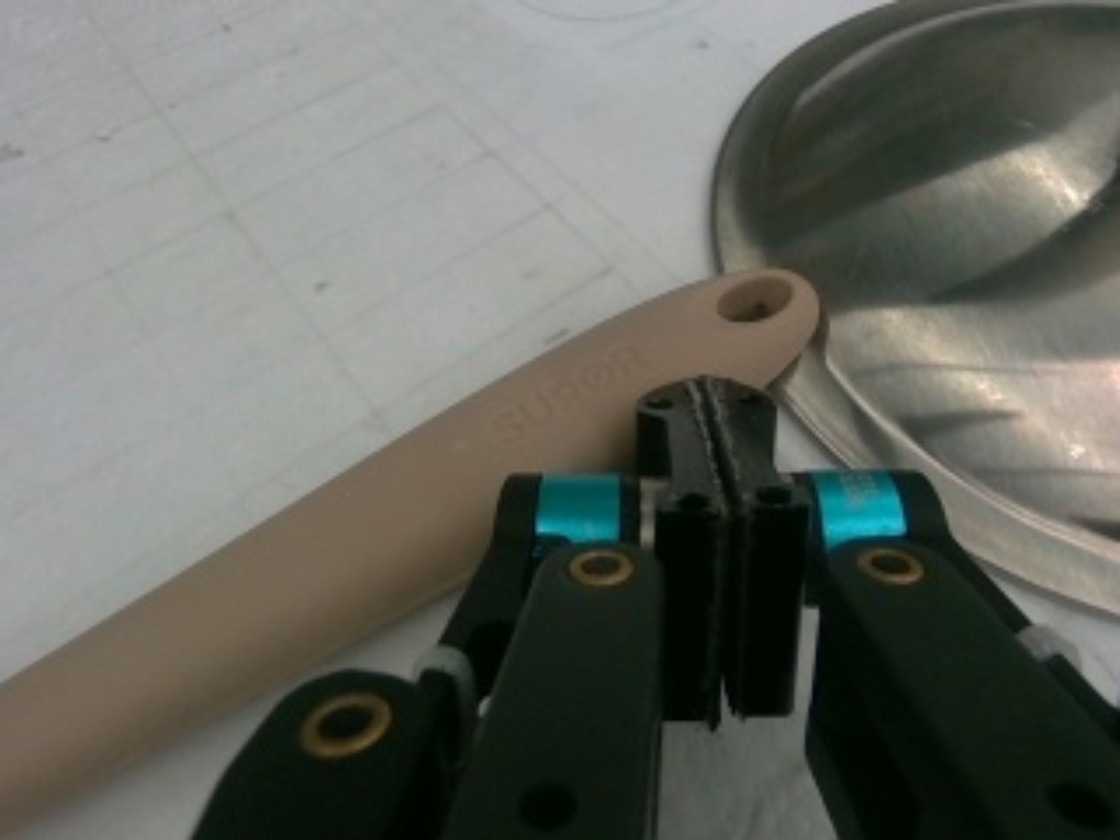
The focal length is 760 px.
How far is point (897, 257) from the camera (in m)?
0.13
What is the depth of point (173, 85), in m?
0.17
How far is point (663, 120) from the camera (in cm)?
15.6
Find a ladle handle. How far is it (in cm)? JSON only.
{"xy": [404, 509], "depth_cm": 8.6}
